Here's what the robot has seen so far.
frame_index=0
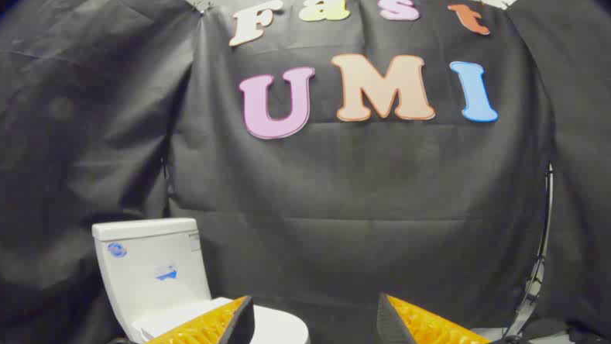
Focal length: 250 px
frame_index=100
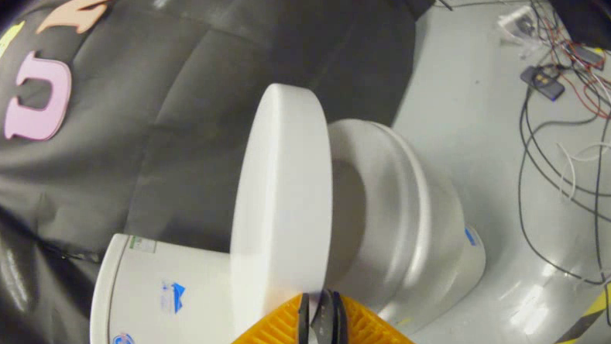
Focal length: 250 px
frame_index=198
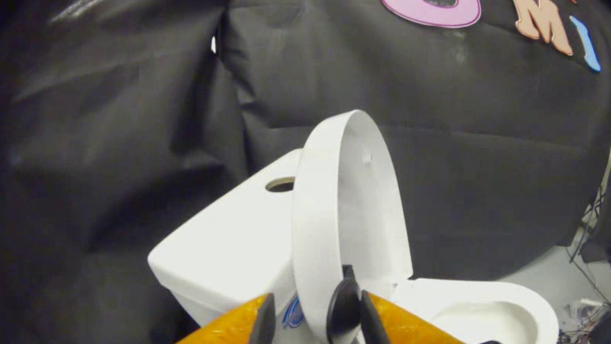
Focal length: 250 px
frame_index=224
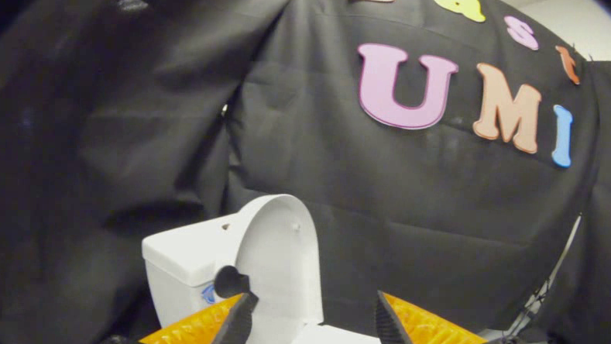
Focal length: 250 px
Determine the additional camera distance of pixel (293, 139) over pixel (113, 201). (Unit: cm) ~40.6cm
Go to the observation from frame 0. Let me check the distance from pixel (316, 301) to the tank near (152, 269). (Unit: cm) ~60.1cm
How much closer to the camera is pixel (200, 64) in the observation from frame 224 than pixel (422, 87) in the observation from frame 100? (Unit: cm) 27.5cm
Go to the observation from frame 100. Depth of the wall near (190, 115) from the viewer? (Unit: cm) ~61.9cm
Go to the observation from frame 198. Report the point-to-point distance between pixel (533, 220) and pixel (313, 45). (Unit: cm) ~97.0cm
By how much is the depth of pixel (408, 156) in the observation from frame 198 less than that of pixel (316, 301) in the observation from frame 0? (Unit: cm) 22.5cm
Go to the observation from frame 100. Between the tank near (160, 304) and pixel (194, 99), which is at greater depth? pixel (194, 99)
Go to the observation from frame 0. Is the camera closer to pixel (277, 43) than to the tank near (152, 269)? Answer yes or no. no
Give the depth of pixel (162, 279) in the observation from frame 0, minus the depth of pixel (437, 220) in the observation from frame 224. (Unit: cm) -10.6cm
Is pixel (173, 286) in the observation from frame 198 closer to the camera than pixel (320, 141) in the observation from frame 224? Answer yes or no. yes
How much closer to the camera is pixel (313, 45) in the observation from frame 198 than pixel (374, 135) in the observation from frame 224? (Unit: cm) 20.7cm
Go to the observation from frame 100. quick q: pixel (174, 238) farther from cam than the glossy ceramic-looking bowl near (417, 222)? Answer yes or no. yes
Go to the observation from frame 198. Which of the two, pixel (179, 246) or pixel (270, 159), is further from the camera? pixel (270, 159)
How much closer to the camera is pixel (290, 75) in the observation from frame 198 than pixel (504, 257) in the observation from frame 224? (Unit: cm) 13.4cm
